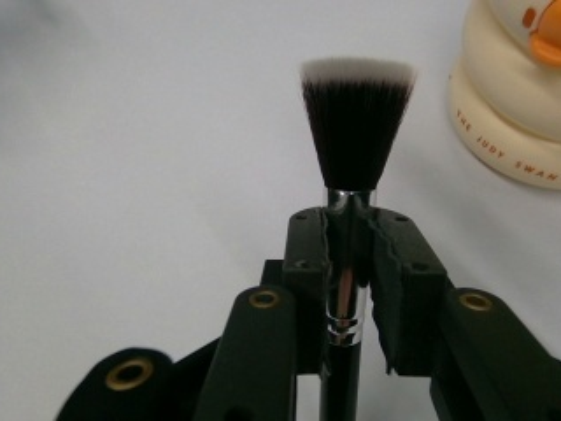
1. Which of these two is further from the camera: pixel 560,149, pixel 286,320?
pixel 560,149
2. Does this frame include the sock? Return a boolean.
false
3. Find the brush. Give the pixel, then the depth in mm.
355,176, 81 mm
